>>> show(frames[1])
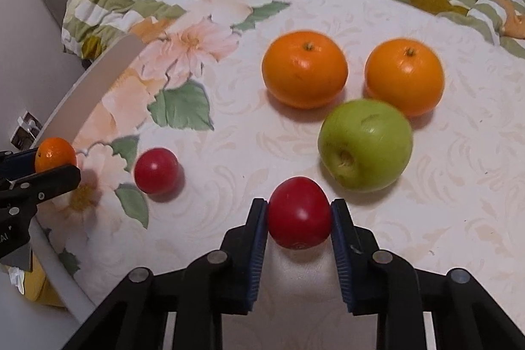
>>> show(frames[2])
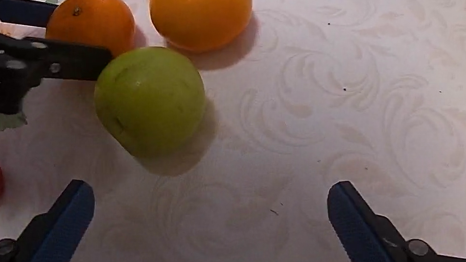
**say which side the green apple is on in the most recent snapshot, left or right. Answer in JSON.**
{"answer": "left"}

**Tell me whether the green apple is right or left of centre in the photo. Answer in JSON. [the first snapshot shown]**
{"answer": "right"}

